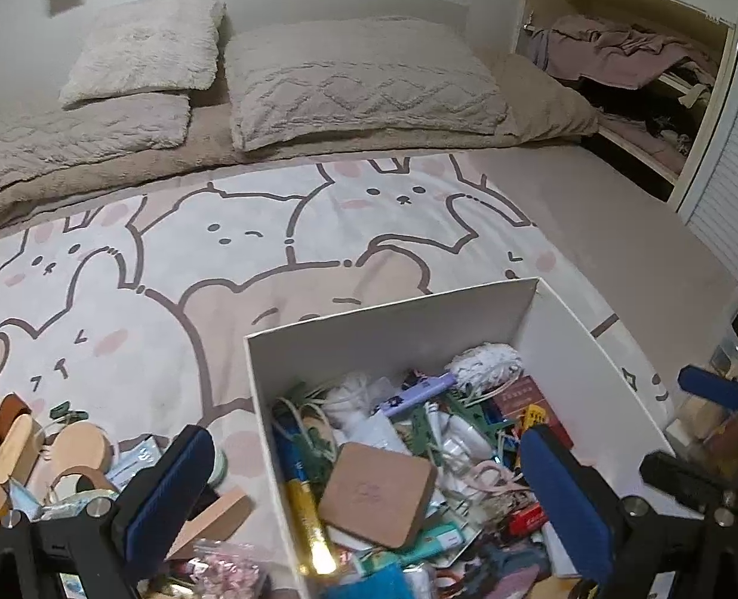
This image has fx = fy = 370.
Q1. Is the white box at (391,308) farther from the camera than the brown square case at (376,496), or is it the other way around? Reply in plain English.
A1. Out of the white box at (391,308) and the brown square case at (376,496), the one further from the camera is the white box.

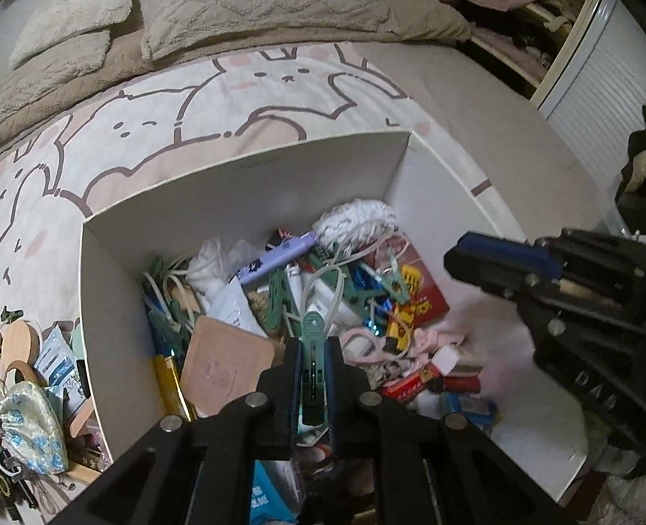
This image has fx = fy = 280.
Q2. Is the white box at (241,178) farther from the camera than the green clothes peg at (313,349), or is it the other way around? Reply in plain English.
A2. Out of the white box at (241,178) and the green clothes peg at (313,349), the one further from the camera is the white box.

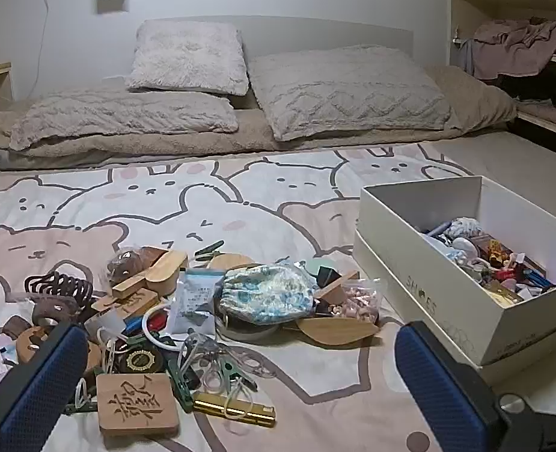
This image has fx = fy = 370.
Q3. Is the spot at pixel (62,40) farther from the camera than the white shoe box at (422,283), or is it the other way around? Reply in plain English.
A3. Out of the spot at pixel (62,40) and the white shoe box at (422,283), the one further from the camera is the spot at pixel (62,40).

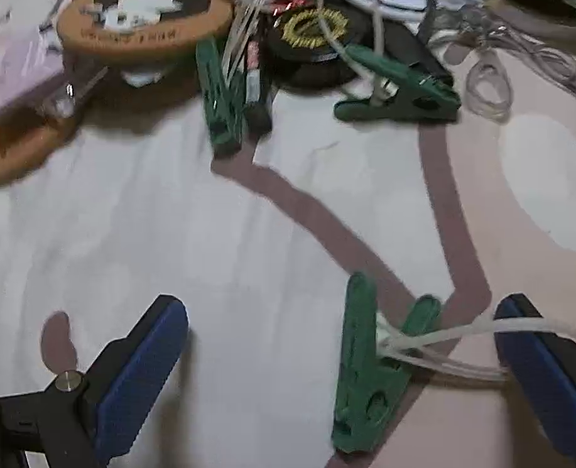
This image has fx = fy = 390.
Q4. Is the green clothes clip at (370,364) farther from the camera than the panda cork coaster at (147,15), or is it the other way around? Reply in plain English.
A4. Out of the green clothes clip at (370,364) and the panda cork coaster at (147,15), the one further from the camera is the panda cork coaster.

